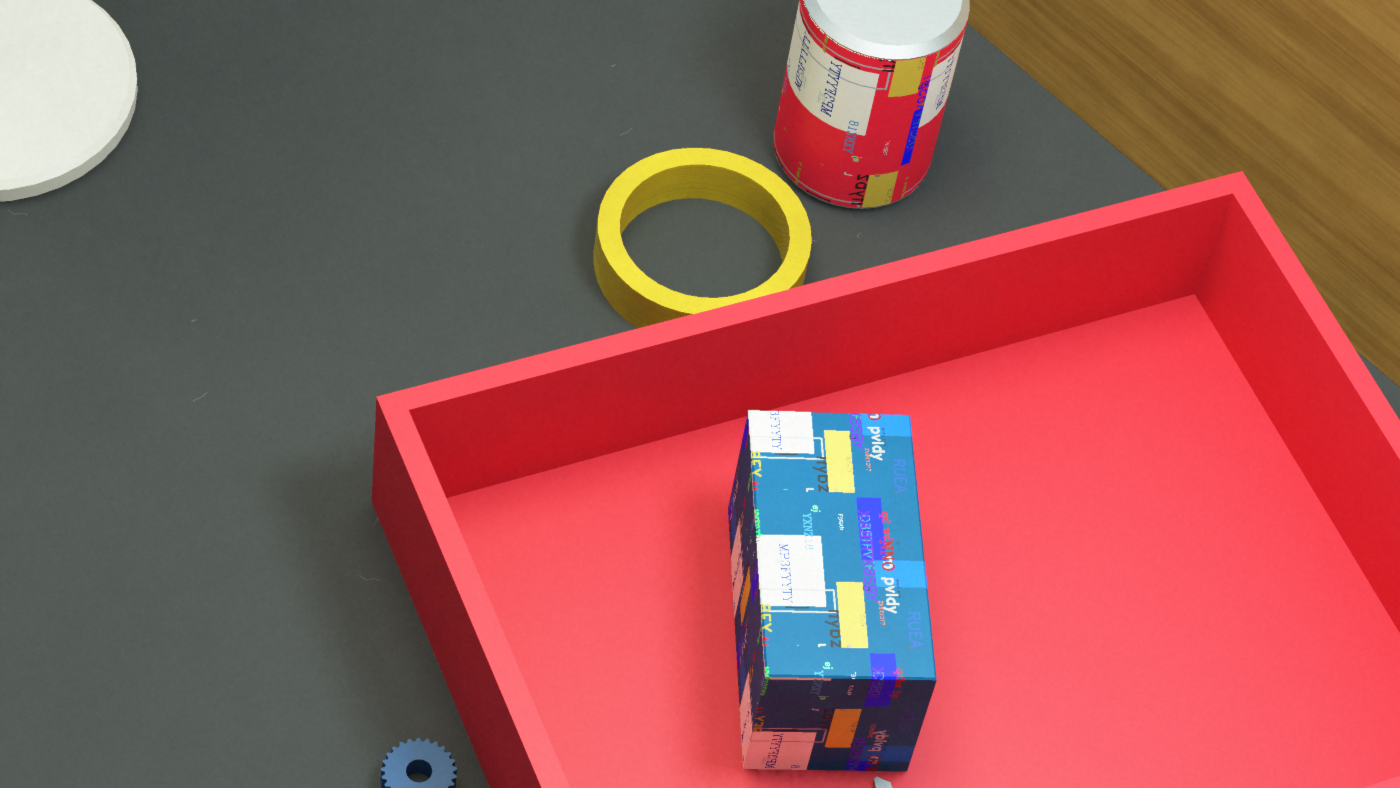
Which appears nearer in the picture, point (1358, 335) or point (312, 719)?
point (312, 719)

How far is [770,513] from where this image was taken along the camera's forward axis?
1270mm

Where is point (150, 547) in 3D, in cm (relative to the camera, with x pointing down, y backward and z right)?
(6.3, -131.9, -22.6)

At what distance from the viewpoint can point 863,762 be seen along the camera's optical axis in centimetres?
128.3

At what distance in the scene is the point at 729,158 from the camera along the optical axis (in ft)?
4.741

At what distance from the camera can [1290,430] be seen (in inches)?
55.23

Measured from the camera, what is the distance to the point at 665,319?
139.8 cm

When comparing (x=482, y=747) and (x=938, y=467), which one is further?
(x=938, y=467)

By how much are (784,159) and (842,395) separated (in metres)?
0.128

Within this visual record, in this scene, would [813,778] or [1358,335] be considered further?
[1358,335]

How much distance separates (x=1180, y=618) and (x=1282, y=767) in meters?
0.078

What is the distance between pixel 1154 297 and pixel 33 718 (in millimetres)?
530

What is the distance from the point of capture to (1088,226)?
1377 mm

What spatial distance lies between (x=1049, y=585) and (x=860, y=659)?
148 millimetres

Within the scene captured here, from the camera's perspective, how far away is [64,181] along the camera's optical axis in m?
1.419

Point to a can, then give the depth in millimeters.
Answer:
(866, 96), 1400 millimeters

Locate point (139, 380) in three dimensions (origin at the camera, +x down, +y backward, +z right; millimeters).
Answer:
(-6, -1367, -239)

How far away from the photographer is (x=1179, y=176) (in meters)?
1.955
